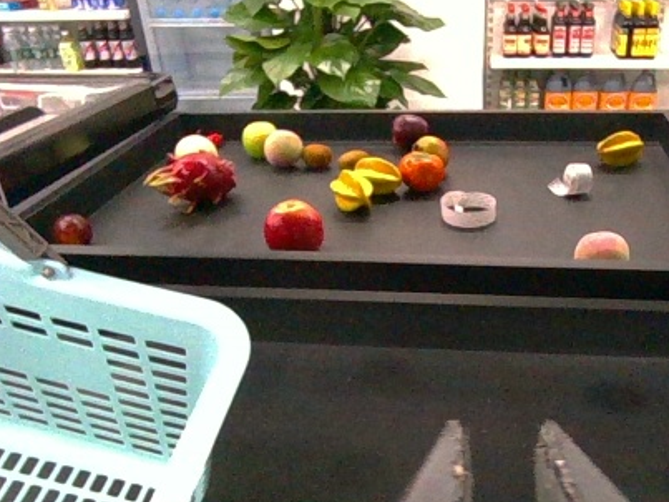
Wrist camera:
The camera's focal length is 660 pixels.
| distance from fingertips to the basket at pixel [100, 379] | 44 cm |
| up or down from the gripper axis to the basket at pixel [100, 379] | down |
